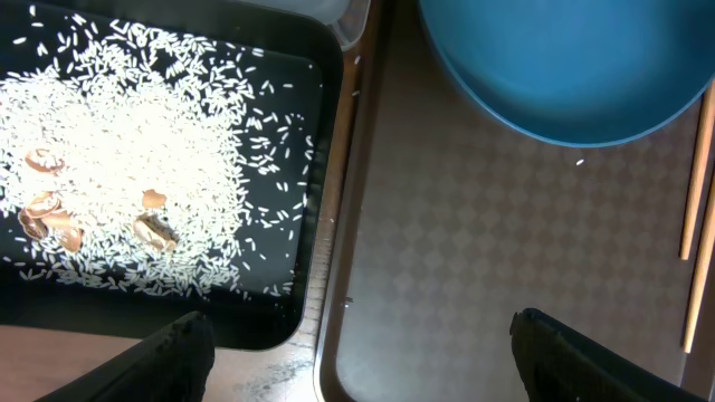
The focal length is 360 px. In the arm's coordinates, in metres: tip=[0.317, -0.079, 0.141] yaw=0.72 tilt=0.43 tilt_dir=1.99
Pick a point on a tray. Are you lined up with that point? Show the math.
Tray: at (497, 222)
Spot straight below the gripper: (328, 242)
Offset right in the picture ~ 0.118 m
Offset up in the picture ~ 0.013 m
Picture right, in the arm's axes = (cos(yaw), sin(yaw)) = (cos(0.72), sin(0.72)) = (0.752, 0.659)
Picture up, in the arm's axes = (-sin(yaw), cos(yaw)) = (-0.659, 0.752)
Move = offset right * picture right + offset up * picture up = 0.118 * (0.752, 0.659) + 0.013 * (-0.659, 0.752) = (0.080, 0.088) m
Goal = tip + move = (0.317, -0.079) + (0.080, 0.088) = (0.397, 0.009) m
Distance to move = sqrt(0.080**2 + 0.088**2) = 0.119 m
Lined up (within 0.02 m)? 0.119 >= 0.02, so no
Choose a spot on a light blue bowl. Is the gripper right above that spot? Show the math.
Light blue bowl: at (584, 70)
Spot straight below the gripper: (328, 242)
Offset right in the picture ~ 0.177 m
Offset up in the picture ~ 0.120 m
Picture right, in the arm's axes = (cos(yaw), sin(yaw)) = (cos(0.72), sin(0.72)) = (0.752, 0.659)
Picture up, in the arm's axes = (-sin(yaw), cos(yaw)) = (-0.659, 0.752)
Move = offset right * picture right + offset up * picture up = 0.177 * (0.752, 0.659) + 0.120 * (-0.659, 0.752) = (0.054, 0.207) m
Goal = tip + move = (0.317, -0.079) + (0.054, 0.207) = (0.371, 0.128) m
Distance to move = sqrt(0.054**2 + 0.207**2) = 0.214 m
Lined up (within 0.02 m)? 0.214 >= 0.02, so no
